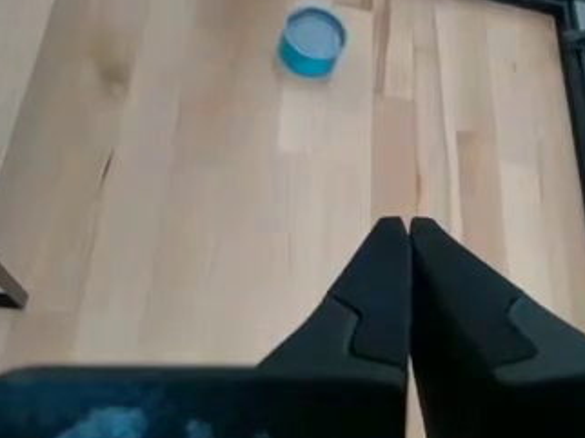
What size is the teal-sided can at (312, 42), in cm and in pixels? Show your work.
Real size ≈ 7.6 cm
Opposite edges: (301, 76), (324, 7)
Apparent size = sqrt((324 - 301)^2 + (76 - 7)^2) = 73 px
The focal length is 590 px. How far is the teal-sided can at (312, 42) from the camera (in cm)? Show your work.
Distance from the camera = focal length * real size / apparent size = 590 * 7.6 / 73 = 61.4 cm
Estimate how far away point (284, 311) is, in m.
0.494
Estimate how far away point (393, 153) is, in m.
0.591
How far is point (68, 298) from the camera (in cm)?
45.1
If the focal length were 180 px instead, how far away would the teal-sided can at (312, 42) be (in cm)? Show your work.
Distance from the camera = focal length * real size / apparent size = 180 * 7.6 / 73 = 18.7 cm
